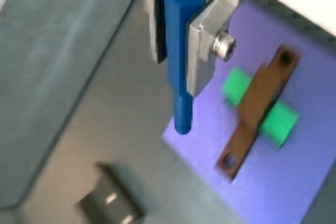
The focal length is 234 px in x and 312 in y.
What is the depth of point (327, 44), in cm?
40.1
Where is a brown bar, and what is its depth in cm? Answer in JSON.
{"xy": [257, 109], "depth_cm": 29.7}
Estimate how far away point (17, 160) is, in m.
0.547
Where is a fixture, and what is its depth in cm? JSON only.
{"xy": [115, 211], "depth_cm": 47.8}
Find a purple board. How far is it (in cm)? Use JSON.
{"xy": [320, 148], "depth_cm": 33.5}
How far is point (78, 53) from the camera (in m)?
0.540
